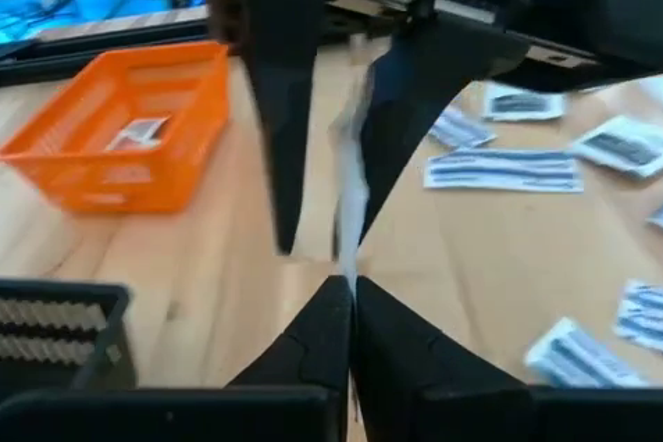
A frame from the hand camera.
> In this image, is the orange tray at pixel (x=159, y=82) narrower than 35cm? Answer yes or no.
yes
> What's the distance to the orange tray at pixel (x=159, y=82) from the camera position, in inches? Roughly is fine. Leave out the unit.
15
